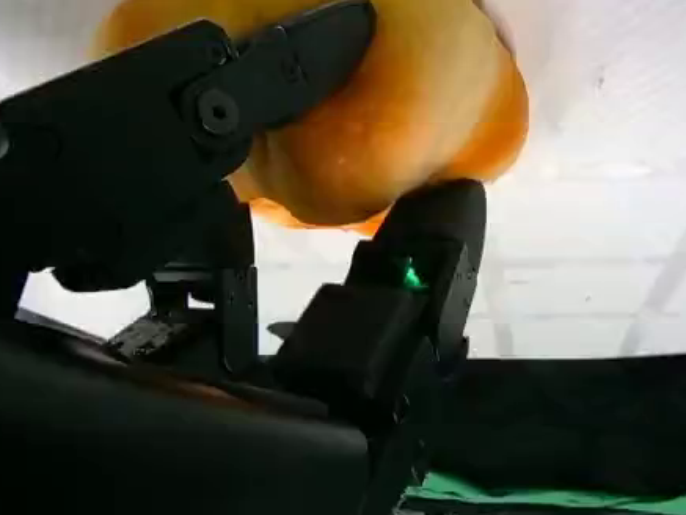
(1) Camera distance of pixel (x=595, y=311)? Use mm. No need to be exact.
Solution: In camera coordinates, pixel (x=595, y=311) has a depth of 342 mm.
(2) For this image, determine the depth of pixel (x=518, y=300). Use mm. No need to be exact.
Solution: The camera depth at pixel (x=518, y=300) is 337 mm.
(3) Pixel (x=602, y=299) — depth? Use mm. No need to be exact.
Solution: Along the camera's viewing axis, pixel (x=602, y=299) is 325 mm out.
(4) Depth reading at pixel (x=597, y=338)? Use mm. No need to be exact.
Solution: Along the camera's viewing axis, pixel (x=597, y=338) is 391 mm out.
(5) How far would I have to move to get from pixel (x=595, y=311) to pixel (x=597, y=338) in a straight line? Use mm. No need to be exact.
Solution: The distance separating pixel (x=595, y=311) and pixel (x=597, y=338) is roughly 57 mm.
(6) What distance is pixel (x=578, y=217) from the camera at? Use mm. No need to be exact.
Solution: Pixel (x=578, y=217) lies at roughly 239 mm from the camera.
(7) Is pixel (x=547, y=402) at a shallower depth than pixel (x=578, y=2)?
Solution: no
